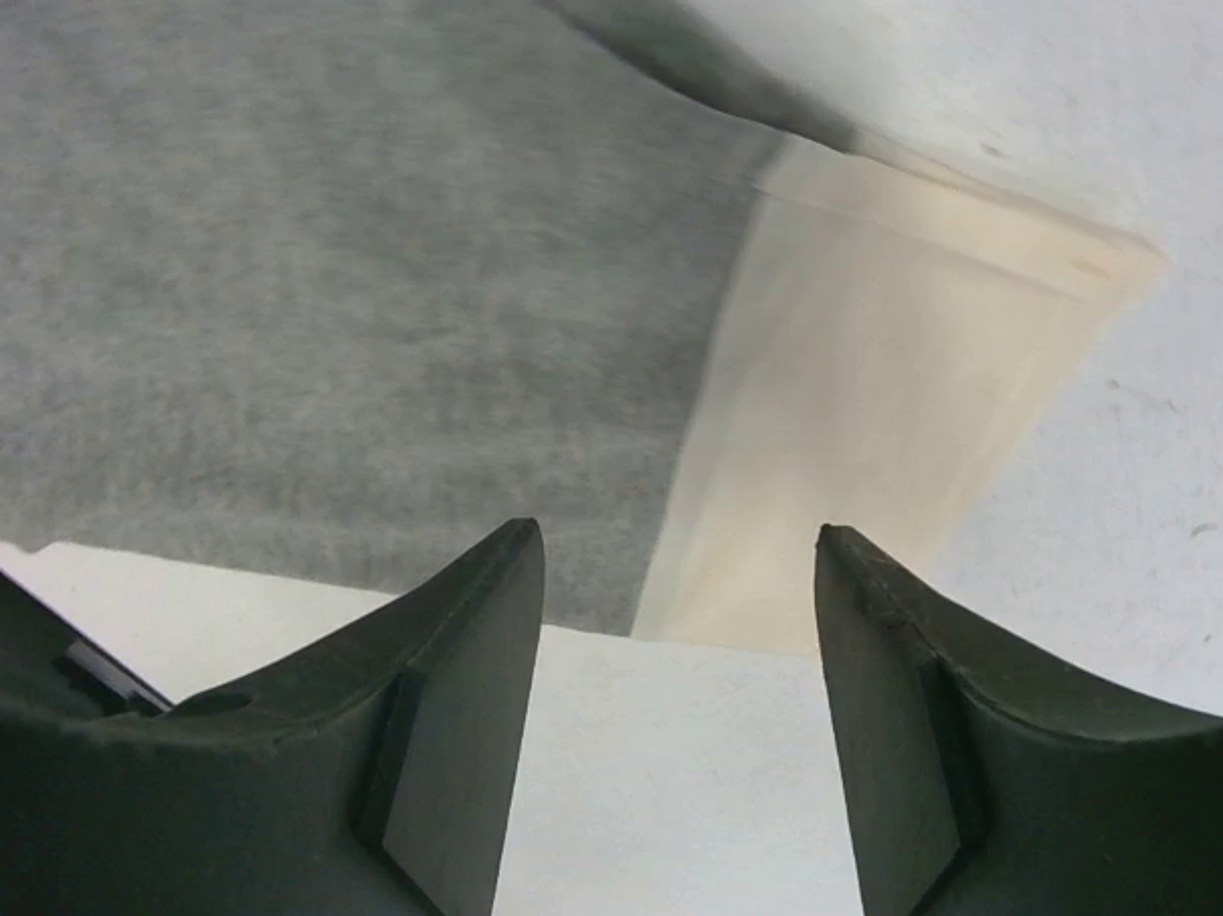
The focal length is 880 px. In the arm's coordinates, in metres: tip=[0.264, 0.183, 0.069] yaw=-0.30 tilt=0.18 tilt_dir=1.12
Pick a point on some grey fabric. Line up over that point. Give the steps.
Grey fabric: at (292, 233)
Going straight down, the gripper lands at: (671, 342)
Offset right in the image ≈ -0.076 m
Offset up in the image ≈ 0.028 m
Image right, in the arm's axes = (cos(yaw), sin(yaw)) = (cos(-0.30), sin(-0.30)) = (0.955, -0.296)
Image up, in the arm's axes = (-sin(yaw), cos(yaw)) = (0.296, 0.955)
Move = offset right × image right + offset up × image up = -0.076 × (0.955, -0.296) + 0.028 × (0.296, 0.955) = (-0.064, 0.049) m
New position = tip + move = (0.264, 0.183) + (-0.064, 0.049) = (0.200, 0.232) m
Length of the move = √((-0.064)² + 0.049²) = 0.081 m
Lined up before moving (within 0.02 m)? 0.081 ≥ 0.02, so no
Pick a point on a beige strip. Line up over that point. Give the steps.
Beige strip: at (928, 294)
Going straight down, the gripper lands at: (671, 342)
Offset right in the image ≈ 0.055 m
Offset up in the image ≈ 0.011 m
Image right, in the arm's axes = (cos(yaw), sin(yaw)) = (cos(-0.30), sin(-0.30)) = (0.955, -0.296)
Image up, in the arm's axes = (-sin(yaw), cos(yaw)) = (0.296, 0.955)
Move = offset right × image right + offset up × image up = 0.055 × (0.955, -0.296) + 0.011 × (0.296, 0.955) = (0.056, -0.006) m
New position = tip + move = (0.264, 0.183) + (0.056, -0.006) = (0.320, 0.177) m
Length of the move = √(0.056² + (-0.006)²) = 0.056 m
Lined up before moving (within 0.02 m)? 0.056 ≥ 0.02, so no
